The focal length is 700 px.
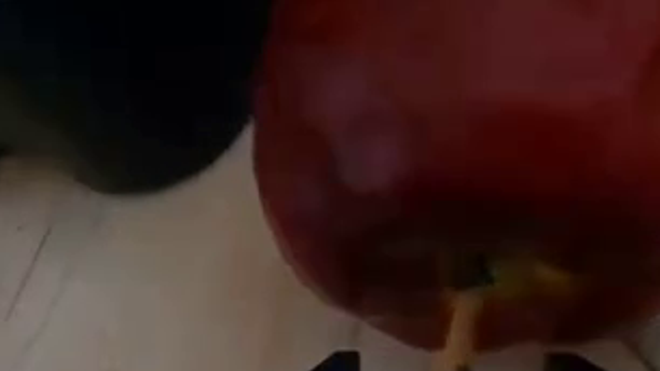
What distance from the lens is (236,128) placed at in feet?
0.581

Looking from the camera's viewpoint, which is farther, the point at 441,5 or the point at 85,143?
the point at 85,143

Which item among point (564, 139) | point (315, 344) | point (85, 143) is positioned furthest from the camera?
point (85, 143)

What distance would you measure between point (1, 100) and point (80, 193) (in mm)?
37

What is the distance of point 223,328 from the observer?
5.87 inches

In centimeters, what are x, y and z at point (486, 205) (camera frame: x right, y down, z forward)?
(1.8, 0.2, 8.0)

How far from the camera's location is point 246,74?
17.8cm

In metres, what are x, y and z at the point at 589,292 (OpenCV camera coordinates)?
(0.034, 0.014, 0.087)

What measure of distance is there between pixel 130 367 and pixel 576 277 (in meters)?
0.103

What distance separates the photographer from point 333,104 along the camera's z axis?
0.087 m

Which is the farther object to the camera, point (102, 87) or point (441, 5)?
point (102, 87)

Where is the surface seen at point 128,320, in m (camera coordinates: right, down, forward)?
(-0.044, 0.030, 0.158)

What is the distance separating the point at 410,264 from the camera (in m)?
0.088

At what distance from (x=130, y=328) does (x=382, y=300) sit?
8.3 centimetres

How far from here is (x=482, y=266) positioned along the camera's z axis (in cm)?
8.7

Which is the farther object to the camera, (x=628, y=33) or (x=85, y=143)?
(x=85, y=143)

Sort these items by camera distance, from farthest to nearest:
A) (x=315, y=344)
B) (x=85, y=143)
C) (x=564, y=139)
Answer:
(x=85, y=143) > (x=315, y=344) > (x=564, y=139)

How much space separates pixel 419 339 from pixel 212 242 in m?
0.072

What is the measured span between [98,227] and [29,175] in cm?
3.2

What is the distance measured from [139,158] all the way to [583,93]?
0.114 metres

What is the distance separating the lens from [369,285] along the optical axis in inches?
3.61

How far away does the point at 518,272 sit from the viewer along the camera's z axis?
87 millimetres

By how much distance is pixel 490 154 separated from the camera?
0.077m
